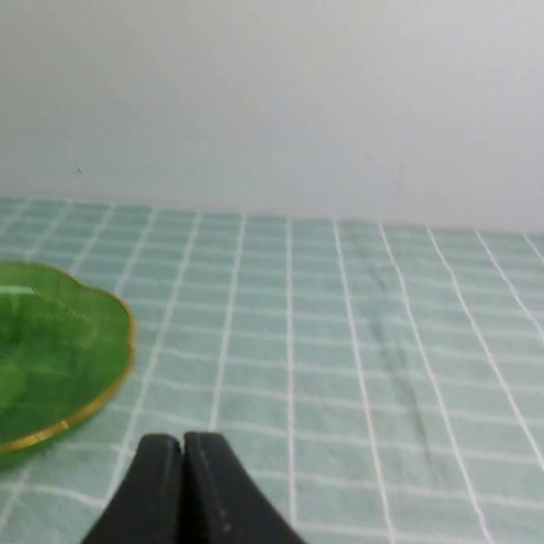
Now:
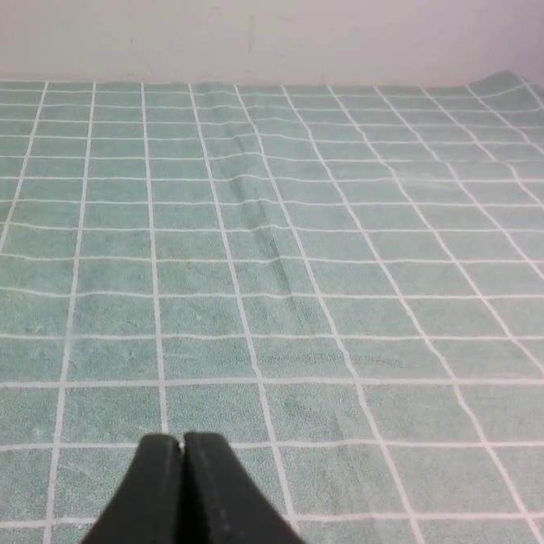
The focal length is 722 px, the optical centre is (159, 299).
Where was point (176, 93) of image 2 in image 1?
[321, 230]
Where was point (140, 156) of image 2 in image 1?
[283, 291]
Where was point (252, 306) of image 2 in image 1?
[386, 455]
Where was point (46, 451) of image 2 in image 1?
out of view
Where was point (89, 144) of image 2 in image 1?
[236, 275]
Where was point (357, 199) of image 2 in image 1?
[501, 353]
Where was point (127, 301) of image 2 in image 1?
[263, 437]
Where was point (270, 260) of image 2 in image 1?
[407, 409]
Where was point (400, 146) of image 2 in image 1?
out of view
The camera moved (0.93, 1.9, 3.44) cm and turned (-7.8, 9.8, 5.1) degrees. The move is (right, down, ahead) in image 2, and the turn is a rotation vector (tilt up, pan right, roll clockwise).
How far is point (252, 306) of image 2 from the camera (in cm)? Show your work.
Same point in image 1: (386, 455)
Lens distortion: small
With the camera's turn undone = (386, 455) rotated by (7.8, -9.8, -5.1) degrees = (261, 336)
Shift in y = 336 − 306 = 30 px
Pixels from centre = 336 − 299 = 37 px
Depth = (focal length × move down − pixels from centre × move ahead) / shift = (722 × 1.9 − 37 × 3.44) / 30 = (1371.8 − 127.28) / 30 = 1244.52 / 30 = 41.5 cm
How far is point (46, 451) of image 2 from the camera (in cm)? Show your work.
Same point in image 1: out of view, so can't triangulate
Depth ≈ 31.2 cm
